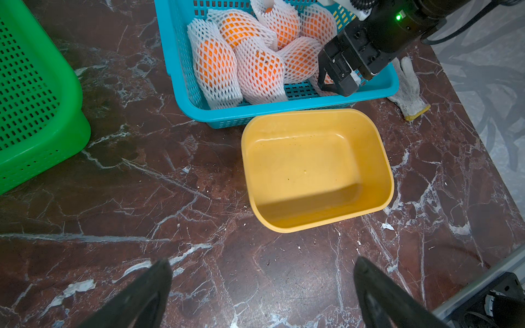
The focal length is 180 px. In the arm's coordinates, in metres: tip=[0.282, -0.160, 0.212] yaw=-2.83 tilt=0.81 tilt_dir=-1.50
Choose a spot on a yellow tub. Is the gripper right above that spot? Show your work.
Yellow tub: at (318, 171)
Spot straight below the gripper: (228, 240)
Error right in the picture ≈ 0.160 m
Error up in the picture ≈ 0.110 m
Picture right, in the arm's axes = (cos(yaw), sin(yaw)) = (cos(-2.83), sin(-2.83)) = (-0.952, -0.307)
Picture up, in the arm's axes = (-sin(yaw), cos(yaw)) = (0.307, -0.952)
Move = error right * picture right + error up * picture up = 0.160 * (-0.952, -0.307) + 0.110 * (0.307, -0.952) = (-0.119, -0.154) m
Target = tip + move = (0.282, -0.160) + (-0.119, -0.154) = (0.163, -0.314) m
Length of the move = sqrt((-0.119)^2 + (-0.154)^2) = 0.195 m
Lined up (within 0.02 m)? 0.195 >= 0.02, so no
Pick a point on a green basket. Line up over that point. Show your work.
Green basket: at (50, 108)
Spot straight below the gripper: (228, 240)
Error right in the picture ≈ -0.263 m
Error up in the picture ≈ 0.171 m
Picture right, in the arm's axes = (cos(yaw), sin(yaw)) = (cos(-2.83), sin(-2.83)) = (-0.952, -0.307)
Picture up, in the arm's axes = (-sin(yaw), cos(yaw)) = (0.307, -0.952)
Move = error right * picture right + error up * picture up = -0.263 * (-0.952, -0.307) + 0.171 * (0.307, -0.952) = (0.303, -0.082) m
Target = tip + move = (0.282, -0.160) + (0.303, -0.082) = (0.585, -0.242) m
Length of the move = sqrt(0.303^2 + (-0.082)^2) = 0.314 m
Lined up before the move (within 0.02 m)? 0.314 >= 0.02, so no
